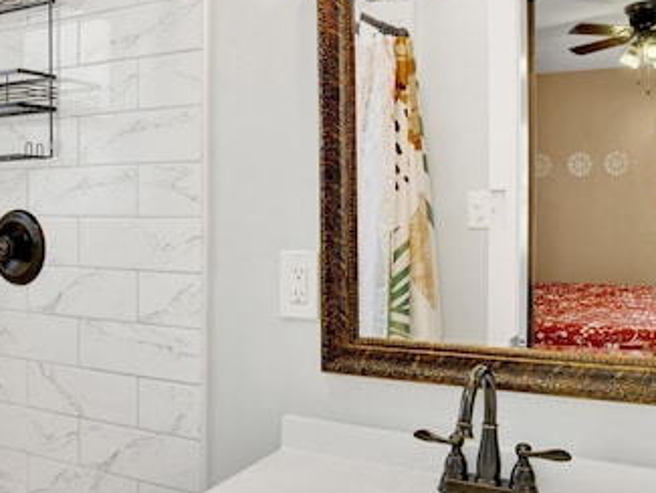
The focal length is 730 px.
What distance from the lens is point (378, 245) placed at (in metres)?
1.36

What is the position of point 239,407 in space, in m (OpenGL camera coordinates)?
(-0.18, -0.32, -1.49)

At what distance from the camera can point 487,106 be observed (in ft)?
4.09

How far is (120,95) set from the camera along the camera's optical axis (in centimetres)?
158

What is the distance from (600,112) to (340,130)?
0.46m

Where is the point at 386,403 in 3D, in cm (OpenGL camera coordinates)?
(11, -29, -136)

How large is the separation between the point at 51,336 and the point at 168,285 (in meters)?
0.37

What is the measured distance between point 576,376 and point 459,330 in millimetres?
204

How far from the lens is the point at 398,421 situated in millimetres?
1348

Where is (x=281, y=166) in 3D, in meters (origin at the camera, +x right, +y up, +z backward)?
(-0.09, 0.16, -1.42)

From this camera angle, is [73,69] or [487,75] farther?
[73,69]

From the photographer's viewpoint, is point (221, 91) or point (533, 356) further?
point (221, 91)

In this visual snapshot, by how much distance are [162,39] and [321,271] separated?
1.99 ft

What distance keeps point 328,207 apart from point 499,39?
0.43 meters

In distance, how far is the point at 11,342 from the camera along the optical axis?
176cm

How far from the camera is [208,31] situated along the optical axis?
148 cm

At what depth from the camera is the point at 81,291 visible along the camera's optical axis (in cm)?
165

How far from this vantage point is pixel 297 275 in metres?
1.42

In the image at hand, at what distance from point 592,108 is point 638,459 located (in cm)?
56

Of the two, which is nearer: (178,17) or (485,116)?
(485,116)

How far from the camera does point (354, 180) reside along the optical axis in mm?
1359
